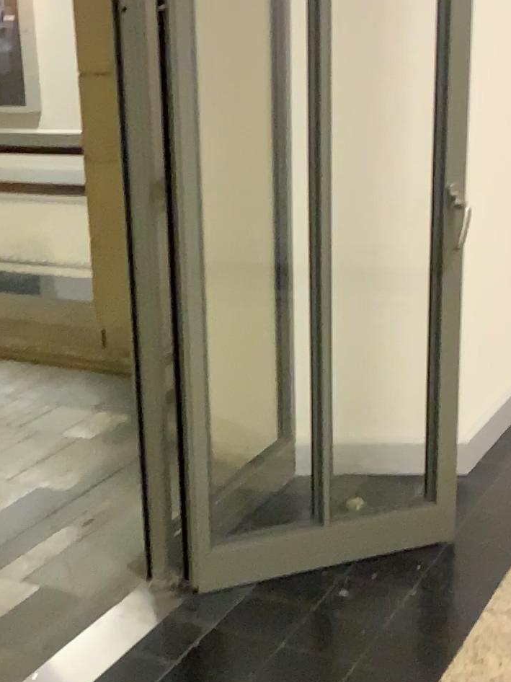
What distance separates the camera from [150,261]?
9.55 feet

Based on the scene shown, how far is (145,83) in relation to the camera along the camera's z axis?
283cm

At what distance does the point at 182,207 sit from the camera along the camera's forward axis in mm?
2865

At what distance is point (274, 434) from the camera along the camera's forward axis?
3890 millimetres

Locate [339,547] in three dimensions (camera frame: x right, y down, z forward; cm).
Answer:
(24, 59, 330)

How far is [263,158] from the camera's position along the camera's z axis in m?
3.67

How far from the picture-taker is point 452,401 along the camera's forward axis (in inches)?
132

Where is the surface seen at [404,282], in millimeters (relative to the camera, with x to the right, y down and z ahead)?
(488, -190, 3822)

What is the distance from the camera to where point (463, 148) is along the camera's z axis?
312cm

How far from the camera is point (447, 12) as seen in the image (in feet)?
9.83

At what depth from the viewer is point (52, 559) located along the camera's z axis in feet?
11.3

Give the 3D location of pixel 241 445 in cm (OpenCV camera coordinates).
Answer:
(-5, 35, 385)
